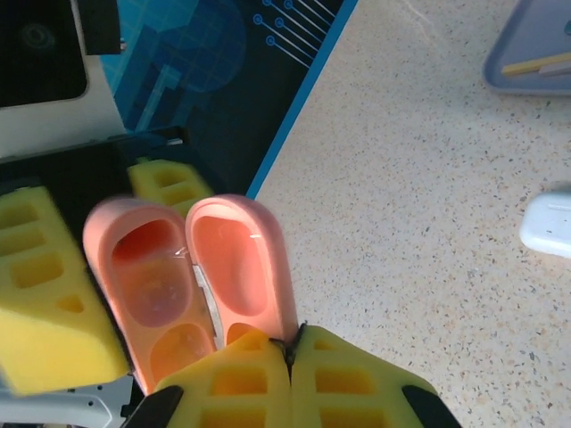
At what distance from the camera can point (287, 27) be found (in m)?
0.672

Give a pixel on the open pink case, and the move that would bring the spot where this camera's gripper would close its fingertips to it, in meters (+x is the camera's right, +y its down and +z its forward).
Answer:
[234, 262], offset (-0.014, -0.024, -0.008)

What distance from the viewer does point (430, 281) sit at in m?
0.316

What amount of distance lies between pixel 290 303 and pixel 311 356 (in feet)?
0.041

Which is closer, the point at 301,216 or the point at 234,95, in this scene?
the point at 301,216

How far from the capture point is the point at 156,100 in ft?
2.070

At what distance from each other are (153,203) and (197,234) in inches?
0.50

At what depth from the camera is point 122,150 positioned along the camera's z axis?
0.427ft

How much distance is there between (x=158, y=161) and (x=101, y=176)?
0.027 m

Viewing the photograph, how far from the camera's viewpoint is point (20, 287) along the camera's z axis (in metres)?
0.081

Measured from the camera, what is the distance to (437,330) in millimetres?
295

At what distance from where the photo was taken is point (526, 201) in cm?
27.2

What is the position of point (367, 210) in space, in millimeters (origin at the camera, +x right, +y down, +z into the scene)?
(96, -8, 417)

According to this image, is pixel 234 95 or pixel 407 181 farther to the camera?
pixel 234 95

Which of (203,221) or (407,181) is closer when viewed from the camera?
(203,221)

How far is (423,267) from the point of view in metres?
0.327

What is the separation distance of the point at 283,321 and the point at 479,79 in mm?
370

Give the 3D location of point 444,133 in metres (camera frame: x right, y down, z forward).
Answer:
(0.164, -0.088, 0.361)
